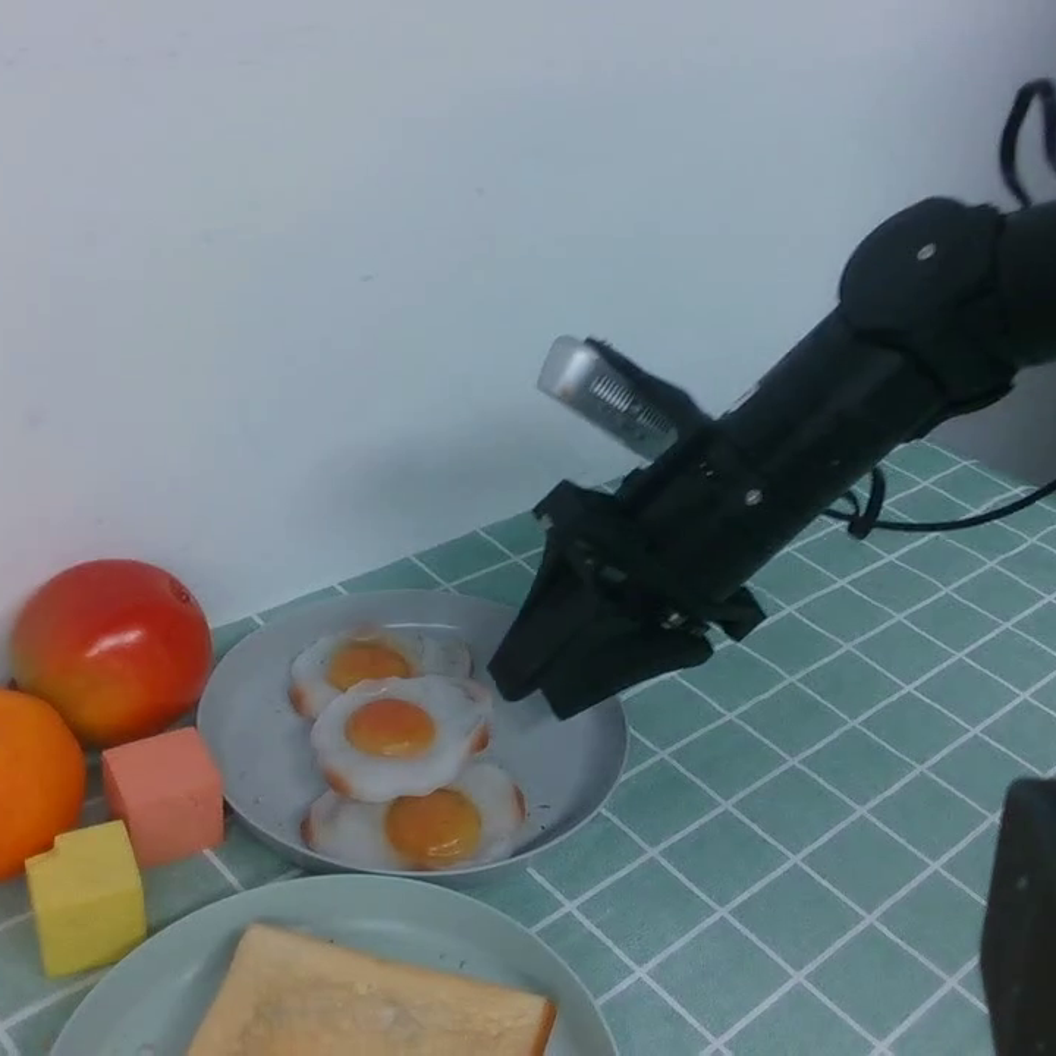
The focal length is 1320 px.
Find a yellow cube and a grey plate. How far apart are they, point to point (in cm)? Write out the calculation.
Yellow cube: pixel (79, 877), depth ≈ 46.8 cm
Grey plate: pixel (393, 918), depth ≈ 50.9 cm
Offset across the image ≈ 10.8 cm
Depth offset = 50.9 − 46.8 = 4.1 cm
Total distance = √(offset across the image² + depth offset²) = √(10.8² + 4.1²) = 11.6 cm
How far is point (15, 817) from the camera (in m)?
0.484
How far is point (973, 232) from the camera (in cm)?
45.6
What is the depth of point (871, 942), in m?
0.544
